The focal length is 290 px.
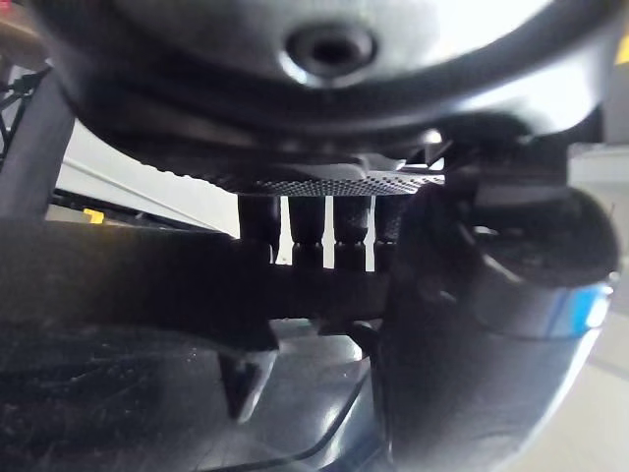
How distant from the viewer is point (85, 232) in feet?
0.26

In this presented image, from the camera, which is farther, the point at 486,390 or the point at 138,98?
the point at 486,390

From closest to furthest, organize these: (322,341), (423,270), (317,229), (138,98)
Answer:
(138,98), (423,270), (322,341), (317,229)

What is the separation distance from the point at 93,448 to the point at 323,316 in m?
0.06

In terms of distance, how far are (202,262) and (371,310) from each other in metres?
0.06

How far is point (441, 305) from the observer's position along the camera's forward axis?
64 mm

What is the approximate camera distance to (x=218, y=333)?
7.6 cm

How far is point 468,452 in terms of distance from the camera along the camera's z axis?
76 millimetres

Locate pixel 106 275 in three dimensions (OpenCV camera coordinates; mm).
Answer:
(-56, 6, 74)

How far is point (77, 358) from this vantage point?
0.06 m

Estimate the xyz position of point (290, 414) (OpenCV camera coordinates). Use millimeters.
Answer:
(-12, 51, 92)

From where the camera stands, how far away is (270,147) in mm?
50

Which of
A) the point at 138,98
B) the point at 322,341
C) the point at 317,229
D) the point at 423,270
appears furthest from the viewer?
the point at 317,229

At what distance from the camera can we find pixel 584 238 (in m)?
0.05

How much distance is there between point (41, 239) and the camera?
0.07 metres

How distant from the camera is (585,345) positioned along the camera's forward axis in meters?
0.06

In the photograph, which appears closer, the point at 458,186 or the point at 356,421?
the point at 458,186

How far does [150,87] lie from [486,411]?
0.09 metres

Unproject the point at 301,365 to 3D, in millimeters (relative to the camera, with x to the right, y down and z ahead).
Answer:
(-8, 35, 91)

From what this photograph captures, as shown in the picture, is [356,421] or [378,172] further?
[356,421]

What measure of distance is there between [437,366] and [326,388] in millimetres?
43

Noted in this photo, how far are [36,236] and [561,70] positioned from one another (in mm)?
112
